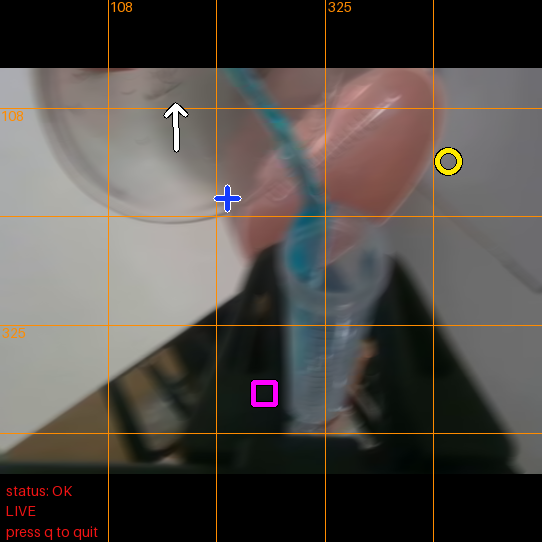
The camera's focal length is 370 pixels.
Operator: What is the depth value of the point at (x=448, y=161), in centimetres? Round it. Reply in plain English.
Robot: By my estimate, the point at (x=448, y=161) is 35 cm from the camera.
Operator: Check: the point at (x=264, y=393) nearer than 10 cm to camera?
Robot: yes
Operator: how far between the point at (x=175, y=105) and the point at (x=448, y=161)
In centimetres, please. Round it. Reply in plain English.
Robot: The estimated distance from the point at (x=448, y=161) to the point at (x=175, y=105) is 28 cm.
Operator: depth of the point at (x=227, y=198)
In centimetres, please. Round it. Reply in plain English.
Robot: The estimated depth of the point at (x=227, y=198) from the camera is 20 cm.
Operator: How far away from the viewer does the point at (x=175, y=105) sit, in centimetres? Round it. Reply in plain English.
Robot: Looking through the camera, the point at (x=175, y=105) is about 20 cm away.
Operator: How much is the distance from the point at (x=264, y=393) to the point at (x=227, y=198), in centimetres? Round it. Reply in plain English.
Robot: The Euclidean distance from the point at (x=264, y=393) to the point at (x=227, y=198) measures 14 cm.
